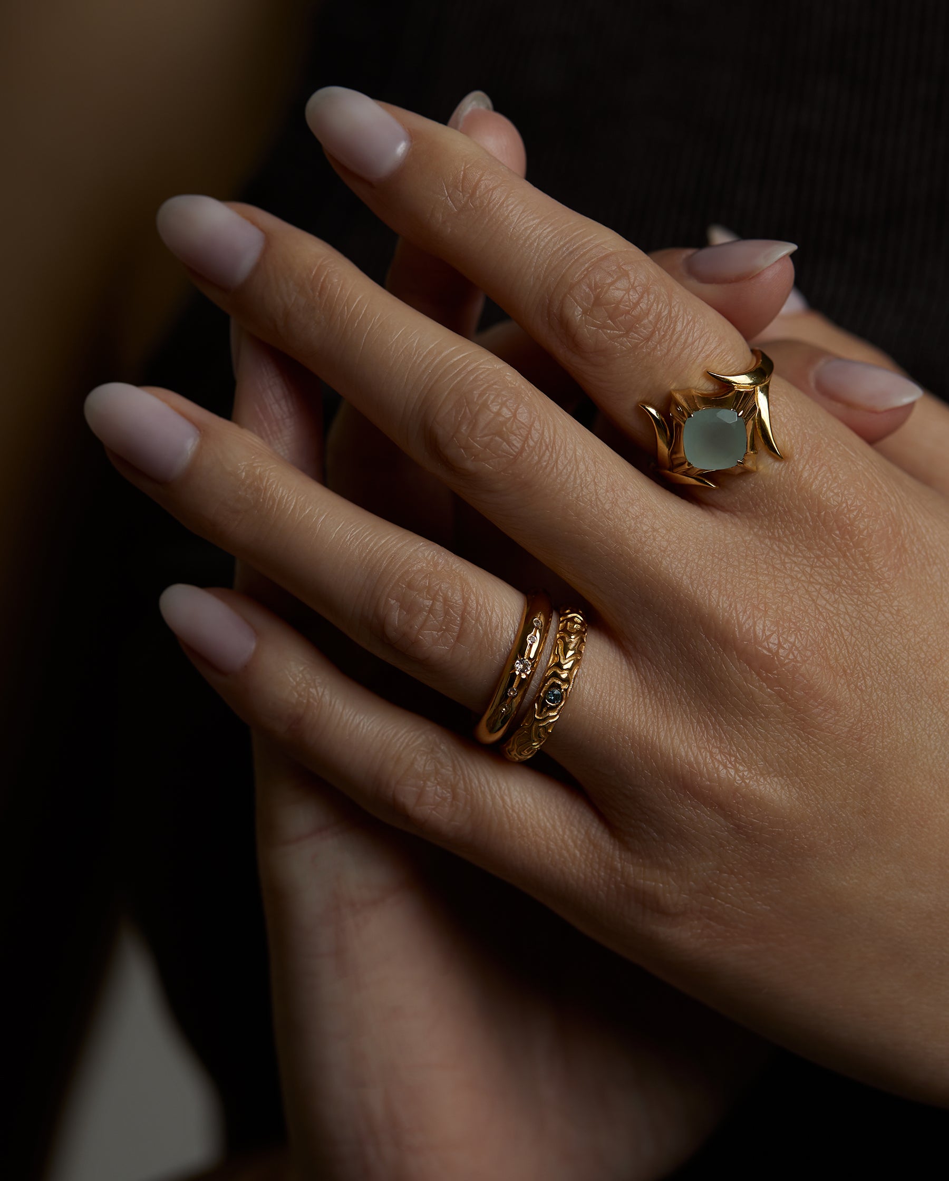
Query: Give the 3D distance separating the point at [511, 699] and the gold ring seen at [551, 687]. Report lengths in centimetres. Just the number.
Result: 0.5
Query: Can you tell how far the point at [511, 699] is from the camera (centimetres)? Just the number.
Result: 16.2
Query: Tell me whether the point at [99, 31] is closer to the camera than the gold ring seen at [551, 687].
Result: no
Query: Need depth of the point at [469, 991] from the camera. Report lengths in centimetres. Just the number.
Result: 20.3
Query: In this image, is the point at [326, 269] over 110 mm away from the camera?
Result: yes
